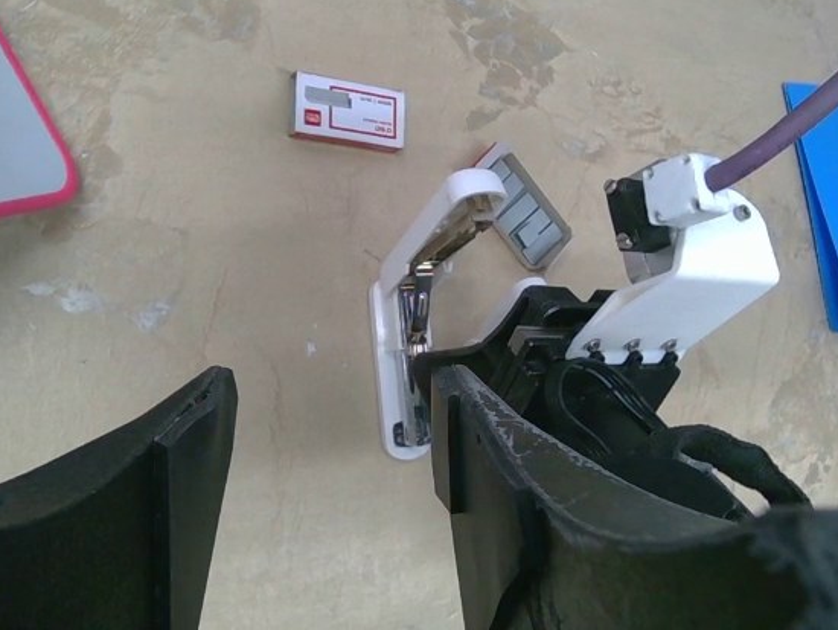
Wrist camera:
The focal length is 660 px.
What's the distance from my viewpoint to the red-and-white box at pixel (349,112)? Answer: Roughly 38.4cm.
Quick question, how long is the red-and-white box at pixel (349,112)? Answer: Roughly 6.9cm.
